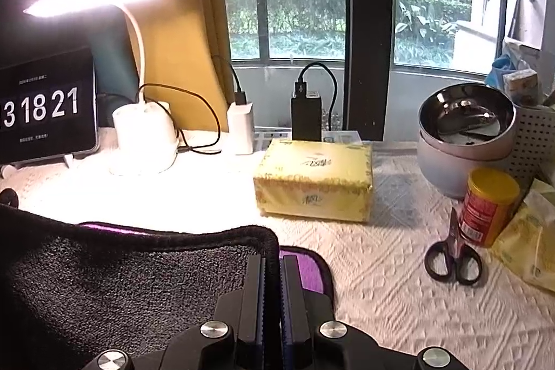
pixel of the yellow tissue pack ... (312, 172)
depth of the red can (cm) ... 26.8
